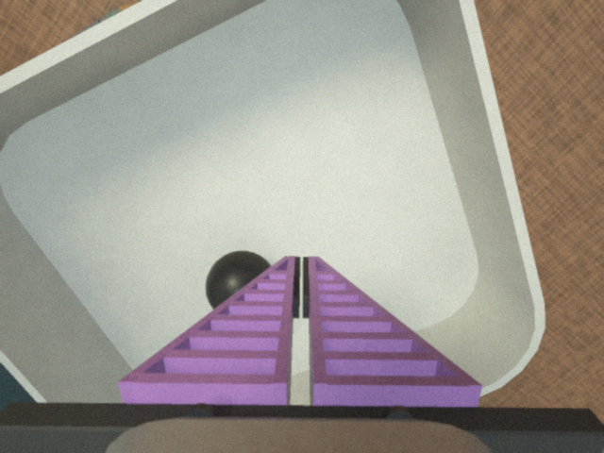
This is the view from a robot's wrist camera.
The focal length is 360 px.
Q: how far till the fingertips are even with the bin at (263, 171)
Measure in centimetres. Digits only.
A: 7.4
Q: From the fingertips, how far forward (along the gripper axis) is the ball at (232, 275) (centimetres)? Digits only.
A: 3.9
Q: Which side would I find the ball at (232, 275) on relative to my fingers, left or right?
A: left
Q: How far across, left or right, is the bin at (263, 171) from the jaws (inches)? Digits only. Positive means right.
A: -0.8
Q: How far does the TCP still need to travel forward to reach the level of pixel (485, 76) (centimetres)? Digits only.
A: 1.9
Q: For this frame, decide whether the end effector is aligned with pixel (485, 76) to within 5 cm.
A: No.
